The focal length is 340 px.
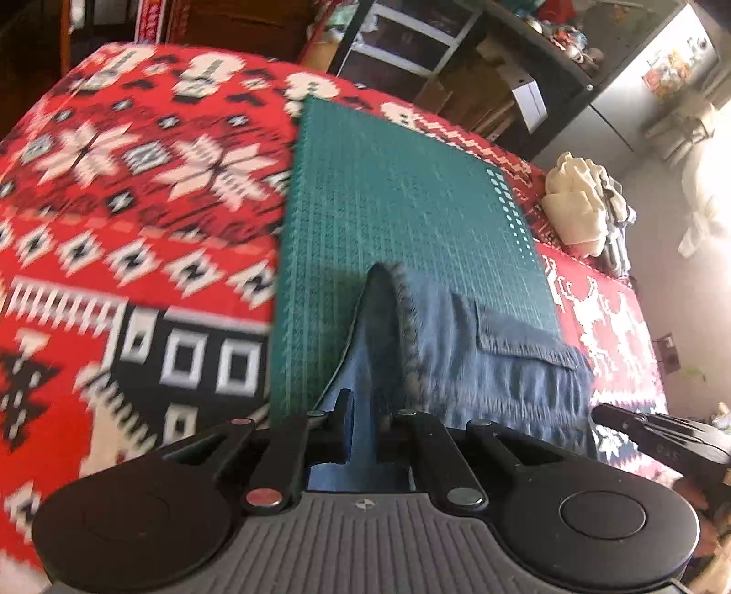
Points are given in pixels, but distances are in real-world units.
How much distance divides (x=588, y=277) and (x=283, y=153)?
454mm

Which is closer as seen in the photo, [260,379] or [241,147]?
[260,379]

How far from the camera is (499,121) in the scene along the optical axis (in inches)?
48.65

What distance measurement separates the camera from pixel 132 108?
0.23 meters

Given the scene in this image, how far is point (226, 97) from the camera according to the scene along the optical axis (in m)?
0.28

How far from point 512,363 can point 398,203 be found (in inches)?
7.03

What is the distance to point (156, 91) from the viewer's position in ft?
0.82

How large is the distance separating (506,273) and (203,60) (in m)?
0.45

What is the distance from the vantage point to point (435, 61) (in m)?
1.25

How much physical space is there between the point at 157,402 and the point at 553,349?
30.3cm

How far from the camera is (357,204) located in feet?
0.93

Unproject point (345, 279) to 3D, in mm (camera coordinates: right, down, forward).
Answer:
(-15, -28, 244)

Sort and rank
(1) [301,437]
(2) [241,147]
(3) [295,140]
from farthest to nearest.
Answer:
(3) [295,140]
(2) [241,147]
(1) [301,437]

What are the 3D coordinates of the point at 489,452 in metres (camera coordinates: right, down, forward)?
(0.031, 0.034, 0.078)

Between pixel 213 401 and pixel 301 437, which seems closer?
pixel 301 437

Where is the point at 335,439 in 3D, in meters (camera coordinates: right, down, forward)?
(-0.009, 0.036, 0.094)

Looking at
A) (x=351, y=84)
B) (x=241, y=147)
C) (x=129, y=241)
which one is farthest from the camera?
(x=351, y=84)

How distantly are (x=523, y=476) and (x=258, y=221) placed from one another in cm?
23.3

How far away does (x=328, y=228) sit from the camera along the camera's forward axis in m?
0.26

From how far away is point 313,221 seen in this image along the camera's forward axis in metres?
0.26

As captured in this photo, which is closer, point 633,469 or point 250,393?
point 250,393

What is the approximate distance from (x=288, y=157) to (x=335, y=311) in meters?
0.16

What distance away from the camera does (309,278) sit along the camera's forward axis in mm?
232
